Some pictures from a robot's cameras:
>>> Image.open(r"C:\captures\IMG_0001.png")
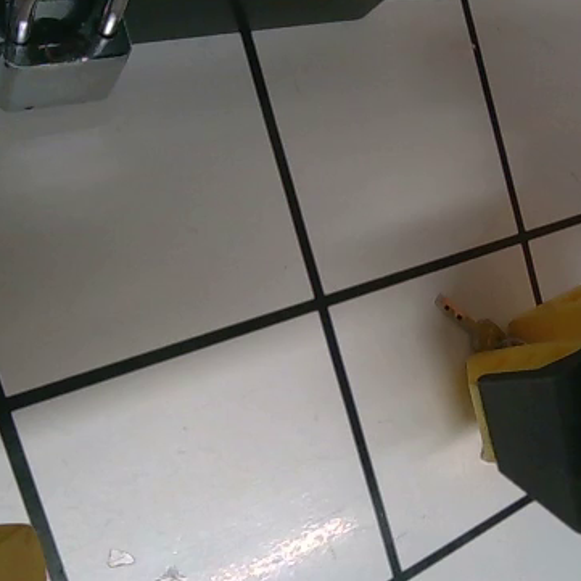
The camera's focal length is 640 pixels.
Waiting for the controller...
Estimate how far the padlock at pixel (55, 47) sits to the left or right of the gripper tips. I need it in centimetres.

6.1cm to the left

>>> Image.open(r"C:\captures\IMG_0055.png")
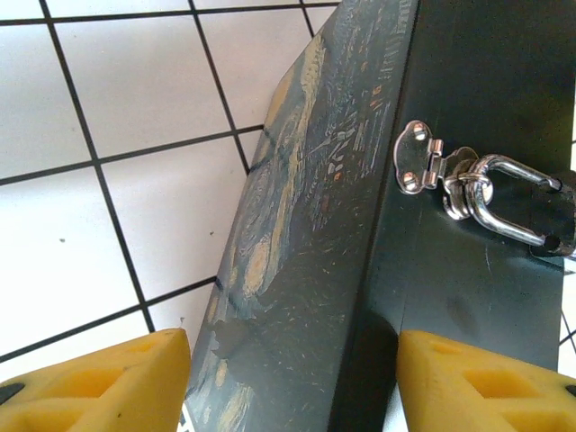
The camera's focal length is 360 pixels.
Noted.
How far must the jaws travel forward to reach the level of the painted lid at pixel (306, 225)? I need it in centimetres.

about 5.2cm

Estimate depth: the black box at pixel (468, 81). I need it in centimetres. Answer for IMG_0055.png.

about 12.1cm

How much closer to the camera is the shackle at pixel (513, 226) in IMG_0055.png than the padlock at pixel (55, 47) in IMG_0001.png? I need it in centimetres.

3.3cm

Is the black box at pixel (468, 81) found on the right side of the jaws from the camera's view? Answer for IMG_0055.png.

yep

